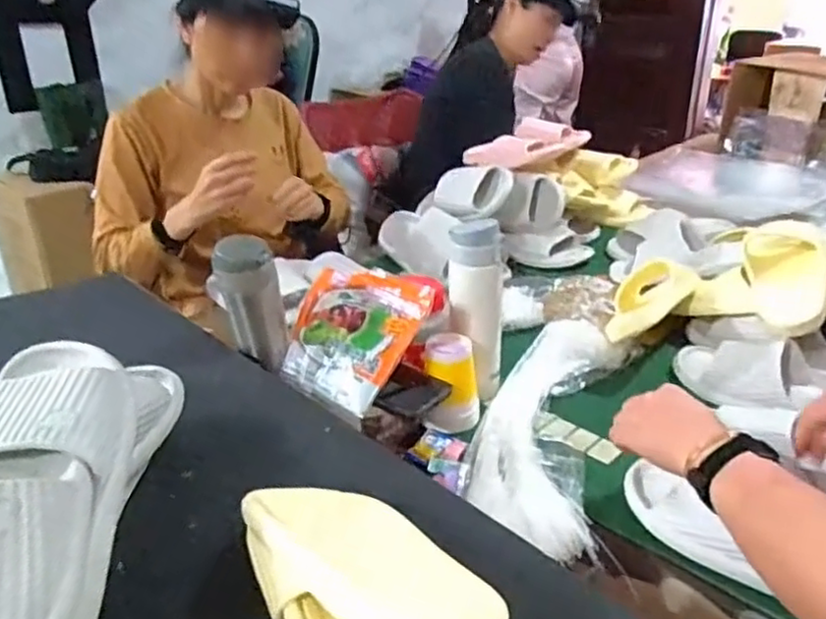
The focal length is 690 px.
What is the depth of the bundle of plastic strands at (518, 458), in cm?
78.6
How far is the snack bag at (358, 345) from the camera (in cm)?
78.9
